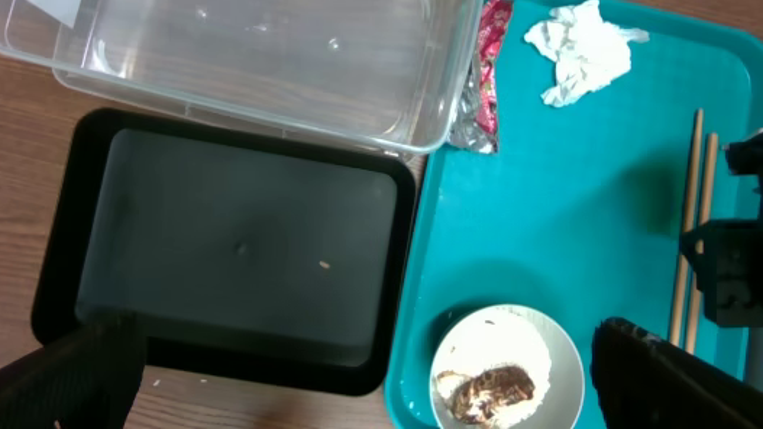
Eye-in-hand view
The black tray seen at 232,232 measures 276 millimetres across.
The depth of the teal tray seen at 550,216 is 417 millimetres.
